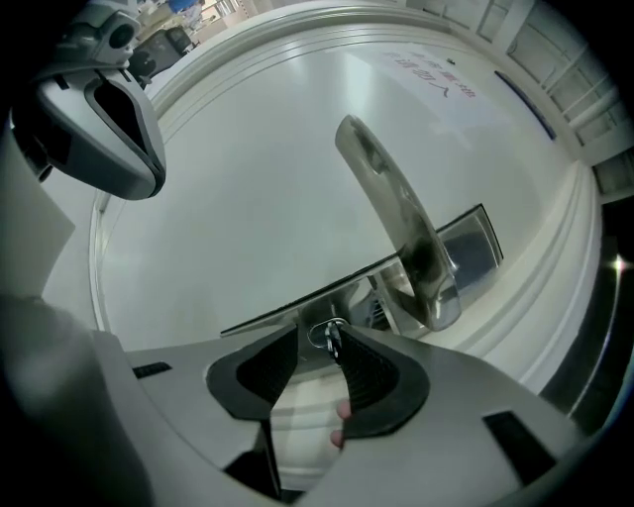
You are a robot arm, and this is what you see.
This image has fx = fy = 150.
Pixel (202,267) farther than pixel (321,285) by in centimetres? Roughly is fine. 2
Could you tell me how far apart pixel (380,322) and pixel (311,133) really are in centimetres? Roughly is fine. 21
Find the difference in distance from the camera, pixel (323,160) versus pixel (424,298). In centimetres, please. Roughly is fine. 8
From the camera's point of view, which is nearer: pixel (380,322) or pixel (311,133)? pixel (380,322)
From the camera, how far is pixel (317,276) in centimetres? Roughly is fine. 13
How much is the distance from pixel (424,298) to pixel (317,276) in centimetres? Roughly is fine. 9
